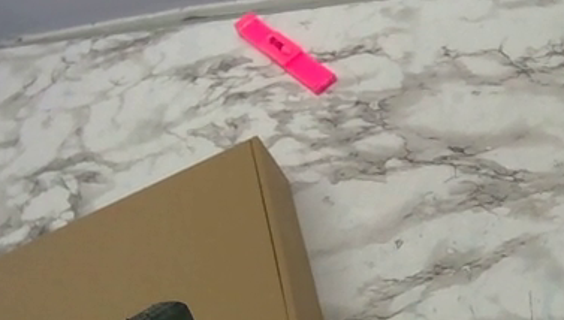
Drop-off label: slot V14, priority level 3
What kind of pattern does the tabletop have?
Grey marble-like veining on white
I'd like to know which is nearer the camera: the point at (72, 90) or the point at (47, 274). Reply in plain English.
The point at (47, 274) is in front.
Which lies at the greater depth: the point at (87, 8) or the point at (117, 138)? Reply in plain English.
My answer is the point at (87, 8).
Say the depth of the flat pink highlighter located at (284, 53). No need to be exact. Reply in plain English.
Close to 0.66 meters.
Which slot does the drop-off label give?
The label gives slot V14.
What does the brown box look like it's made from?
It appears to be made of cardboard.
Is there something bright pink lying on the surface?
Yes, a bright pink, elongated object is lying there.
